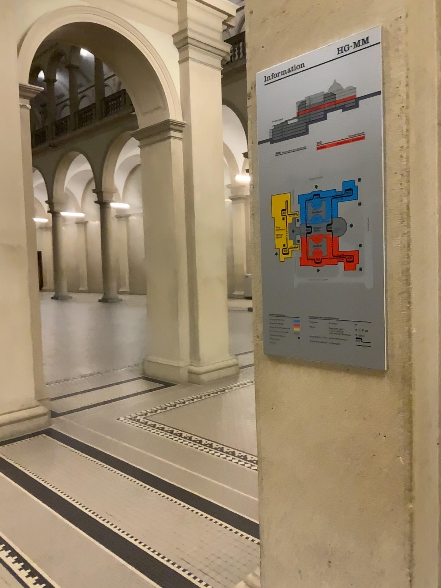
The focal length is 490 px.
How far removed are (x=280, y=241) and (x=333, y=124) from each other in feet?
1.22

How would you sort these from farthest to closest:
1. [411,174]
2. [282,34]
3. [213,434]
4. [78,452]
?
[213,434], [78,452], [282,34], [411,174]

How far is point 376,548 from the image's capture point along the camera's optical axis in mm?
1375

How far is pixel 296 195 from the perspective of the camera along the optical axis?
1476 mm

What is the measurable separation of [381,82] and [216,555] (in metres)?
2.24

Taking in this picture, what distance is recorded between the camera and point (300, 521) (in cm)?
155

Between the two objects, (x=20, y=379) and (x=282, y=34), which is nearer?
(x=282, y=34)

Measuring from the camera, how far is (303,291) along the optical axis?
1482mm

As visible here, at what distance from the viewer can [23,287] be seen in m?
4.46

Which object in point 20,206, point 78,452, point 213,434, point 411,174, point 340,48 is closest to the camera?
point 411,174

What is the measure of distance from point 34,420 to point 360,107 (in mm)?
4134

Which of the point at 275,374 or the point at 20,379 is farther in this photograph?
the point at 20,379

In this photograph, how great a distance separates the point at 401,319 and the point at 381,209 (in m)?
0.29

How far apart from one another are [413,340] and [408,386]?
124 mm

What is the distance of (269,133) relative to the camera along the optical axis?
1.54 meters

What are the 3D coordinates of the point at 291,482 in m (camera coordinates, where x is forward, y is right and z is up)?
(1.57, 0.23, -0.62)

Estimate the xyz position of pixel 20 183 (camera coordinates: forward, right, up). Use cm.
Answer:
(445, -181, 94)

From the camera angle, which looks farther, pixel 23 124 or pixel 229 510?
pixel 23 124

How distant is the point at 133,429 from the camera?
170 inches

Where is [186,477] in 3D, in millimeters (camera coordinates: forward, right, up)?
(3352, -229, -1302)

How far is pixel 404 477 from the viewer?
4.30 feet

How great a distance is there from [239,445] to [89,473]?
1.16 meters

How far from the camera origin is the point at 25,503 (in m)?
3.10
